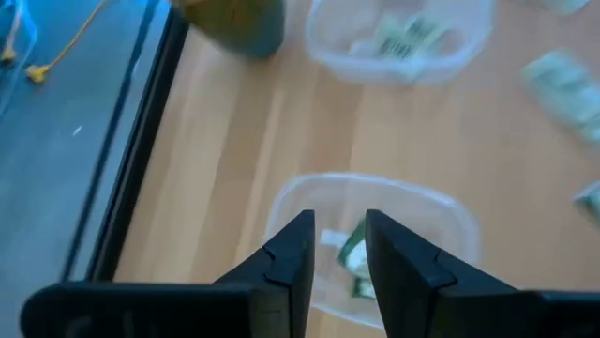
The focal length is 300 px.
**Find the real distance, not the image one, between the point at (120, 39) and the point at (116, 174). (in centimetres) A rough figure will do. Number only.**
22

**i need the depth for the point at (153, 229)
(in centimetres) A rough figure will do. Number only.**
33

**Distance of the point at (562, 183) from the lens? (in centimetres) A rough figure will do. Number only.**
22

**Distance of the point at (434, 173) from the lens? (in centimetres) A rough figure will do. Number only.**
25

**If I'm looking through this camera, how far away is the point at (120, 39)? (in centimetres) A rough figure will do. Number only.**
44

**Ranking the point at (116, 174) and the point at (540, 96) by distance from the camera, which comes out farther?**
point at (116, 174)

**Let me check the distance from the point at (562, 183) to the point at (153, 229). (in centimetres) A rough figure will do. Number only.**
38

